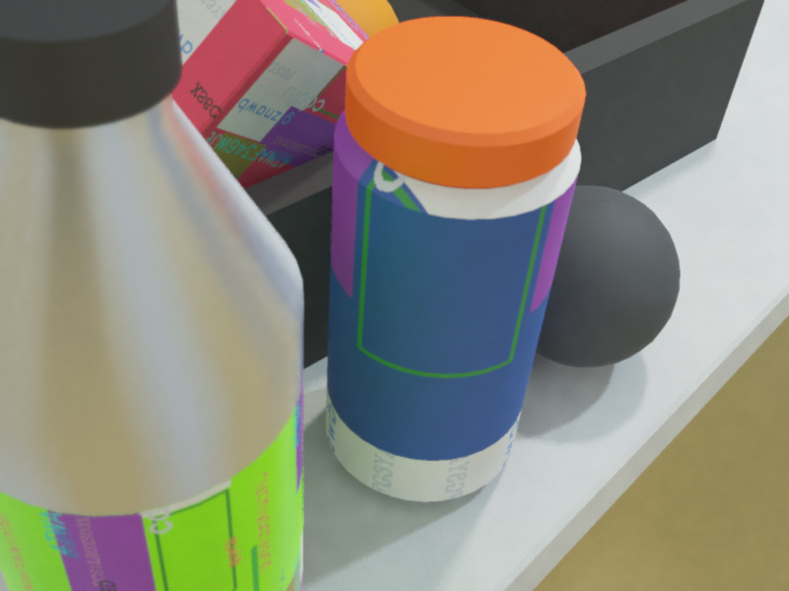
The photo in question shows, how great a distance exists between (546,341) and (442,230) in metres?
0.110

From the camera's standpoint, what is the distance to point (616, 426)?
1.085 feet

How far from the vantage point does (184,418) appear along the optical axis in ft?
0.498

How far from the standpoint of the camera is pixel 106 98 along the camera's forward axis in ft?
0.425

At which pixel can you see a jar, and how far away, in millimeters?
(444,247), 227 millimeters

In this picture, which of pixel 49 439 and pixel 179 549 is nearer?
pixel 49 439

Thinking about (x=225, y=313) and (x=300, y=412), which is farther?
(x=300, y=412)

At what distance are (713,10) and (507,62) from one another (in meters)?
0.201

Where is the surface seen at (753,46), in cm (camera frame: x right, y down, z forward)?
(19.5, -13.6, 53.3)

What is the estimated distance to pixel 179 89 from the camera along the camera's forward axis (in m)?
0.263

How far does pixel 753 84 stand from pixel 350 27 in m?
0.256

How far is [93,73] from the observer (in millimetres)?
126

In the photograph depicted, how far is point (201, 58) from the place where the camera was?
0.856 ft

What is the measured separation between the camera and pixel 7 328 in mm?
145

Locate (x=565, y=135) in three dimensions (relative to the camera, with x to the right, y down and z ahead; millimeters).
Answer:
(39, -36, 221)

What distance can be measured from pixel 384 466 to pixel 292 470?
100 millimetres

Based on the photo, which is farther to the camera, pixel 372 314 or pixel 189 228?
pixel 372 314

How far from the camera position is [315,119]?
0.294 meters
